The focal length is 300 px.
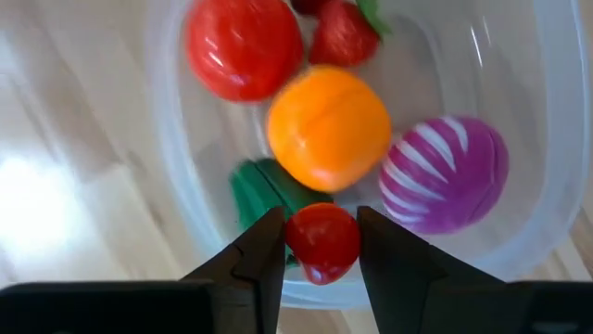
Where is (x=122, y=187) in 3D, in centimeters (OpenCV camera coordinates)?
(-12.0, 1.2, 20.4)

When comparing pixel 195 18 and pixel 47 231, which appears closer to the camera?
pixel 195 18

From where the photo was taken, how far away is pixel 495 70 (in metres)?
0.150

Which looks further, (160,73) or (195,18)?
(160,73)

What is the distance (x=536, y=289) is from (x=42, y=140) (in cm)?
27.6

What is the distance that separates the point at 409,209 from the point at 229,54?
3.99 inches

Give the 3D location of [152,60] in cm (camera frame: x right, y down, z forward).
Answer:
(-9.1, -6.8, 18.6)

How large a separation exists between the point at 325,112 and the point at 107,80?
0.519ft

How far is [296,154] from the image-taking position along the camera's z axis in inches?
5.10

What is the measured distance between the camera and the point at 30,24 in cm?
19.9

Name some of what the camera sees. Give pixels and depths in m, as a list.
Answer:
- red tomato (243, 46): 0.128 m
- small red toy fruit (322, 243): 0.090 m

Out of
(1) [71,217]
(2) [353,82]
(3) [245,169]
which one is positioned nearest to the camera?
(2) [353,82]

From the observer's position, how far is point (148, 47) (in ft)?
0.608

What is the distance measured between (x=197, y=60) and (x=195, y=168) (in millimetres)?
77

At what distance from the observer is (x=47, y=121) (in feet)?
0.681

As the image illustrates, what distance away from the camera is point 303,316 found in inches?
7.57

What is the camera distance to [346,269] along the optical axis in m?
0.095

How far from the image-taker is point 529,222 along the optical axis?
0.157 m
